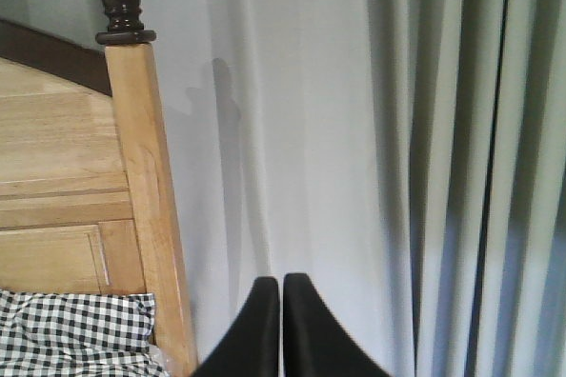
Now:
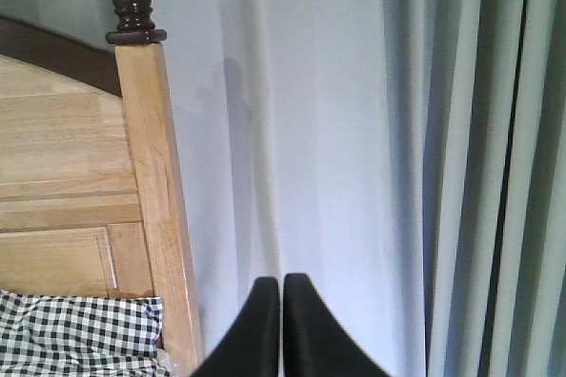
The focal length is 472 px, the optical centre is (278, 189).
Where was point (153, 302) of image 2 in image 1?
[145, 298]
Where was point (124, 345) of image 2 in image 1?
[116, 340]
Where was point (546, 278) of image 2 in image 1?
[530, 271]
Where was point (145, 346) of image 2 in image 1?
[137, 341]
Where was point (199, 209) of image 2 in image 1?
[190, 207]
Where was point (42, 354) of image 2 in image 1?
[35, 350]
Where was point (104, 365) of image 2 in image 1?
[97, 360]
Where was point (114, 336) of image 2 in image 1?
[107, 332]
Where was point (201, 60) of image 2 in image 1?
[190, 60]
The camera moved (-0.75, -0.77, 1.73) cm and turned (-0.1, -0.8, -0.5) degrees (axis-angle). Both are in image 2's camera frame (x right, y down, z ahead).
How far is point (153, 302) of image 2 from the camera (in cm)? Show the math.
Match in image 1: (145, 298)
Lens distortion: small
Corrected for the turn = (145, 298) rotated by (0.1, 0.8, 0.5) degrees = (151, 296)
Shift in y = 296 - 302 = -6 px, too small to triangulate
Depth ~ 85.5 cm
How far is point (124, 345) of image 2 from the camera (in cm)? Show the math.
Match in image 1: (116, 340)
Lens distortion: small
Corrected for the turn = (116, 340) rotated by (0.1, 0.8, 0.5) degrees = (122, 337)
Shift in y = 337 - 345 = -8 px, too small to triangulate
Depth ~ 81.8 cm
